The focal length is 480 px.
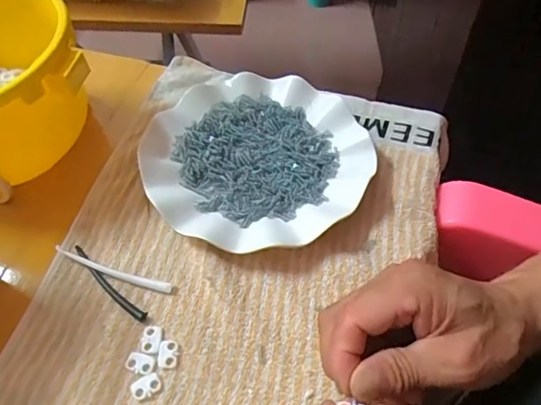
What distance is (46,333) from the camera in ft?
1.068

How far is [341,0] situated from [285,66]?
0.347 metres

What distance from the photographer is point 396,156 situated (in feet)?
1.366

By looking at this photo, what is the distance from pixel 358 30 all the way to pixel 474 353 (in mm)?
1230

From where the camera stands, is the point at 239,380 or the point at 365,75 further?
the point at 365,75

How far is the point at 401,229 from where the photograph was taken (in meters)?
0.367

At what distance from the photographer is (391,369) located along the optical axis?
252mm

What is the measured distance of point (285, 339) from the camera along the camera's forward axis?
32.2 cm

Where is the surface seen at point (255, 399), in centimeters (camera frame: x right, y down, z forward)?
(-0.9, 12.4, 30.1)

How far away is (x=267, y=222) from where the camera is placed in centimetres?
36.6

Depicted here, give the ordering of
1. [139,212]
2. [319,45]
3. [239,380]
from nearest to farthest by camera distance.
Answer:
[239,380] → [139,212] → [319,45]

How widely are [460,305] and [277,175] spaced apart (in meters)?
0.184

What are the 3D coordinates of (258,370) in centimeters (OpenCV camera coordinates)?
(-0.8, 10.9, 31.0)

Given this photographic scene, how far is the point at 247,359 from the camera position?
1.032ft

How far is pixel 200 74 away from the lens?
476 mm

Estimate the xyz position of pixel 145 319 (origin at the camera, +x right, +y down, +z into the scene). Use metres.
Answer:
(-0.087, 0.081, 0.330)

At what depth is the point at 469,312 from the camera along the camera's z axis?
0.252 m

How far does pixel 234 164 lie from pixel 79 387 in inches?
7.80

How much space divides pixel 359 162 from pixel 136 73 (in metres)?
0.255

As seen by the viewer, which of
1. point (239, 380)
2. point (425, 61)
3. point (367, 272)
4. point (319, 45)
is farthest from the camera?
point (319, 45)

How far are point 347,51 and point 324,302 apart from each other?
1108mm

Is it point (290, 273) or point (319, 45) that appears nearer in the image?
point (290, 273)

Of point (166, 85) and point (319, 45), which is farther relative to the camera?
point (319, 45)
